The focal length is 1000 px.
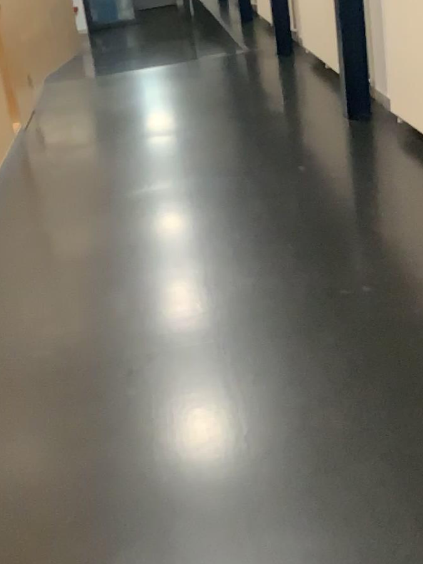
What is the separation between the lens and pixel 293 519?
2.44 metres

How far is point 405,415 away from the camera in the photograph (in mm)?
2827

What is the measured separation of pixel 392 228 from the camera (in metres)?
4.31

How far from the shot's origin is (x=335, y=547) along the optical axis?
2315 mm

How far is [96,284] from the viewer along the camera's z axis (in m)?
4.22

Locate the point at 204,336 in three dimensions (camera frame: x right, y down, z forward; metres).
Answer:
(-0.03, 0.19, 3.55)

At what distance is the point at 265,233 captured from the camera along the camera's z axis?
4511 mm

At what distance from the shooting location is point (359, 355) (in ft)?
10.6

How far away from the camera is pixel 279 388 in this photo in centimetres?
309

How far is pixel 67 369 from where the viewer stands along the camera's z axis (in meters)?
3.45

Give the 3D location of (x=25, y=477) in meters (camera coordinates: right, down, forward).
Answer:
(-0.52, 0.55, 2.80)

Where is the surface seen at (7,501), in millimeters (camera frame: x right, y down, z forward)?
(-554, 593, 2695)
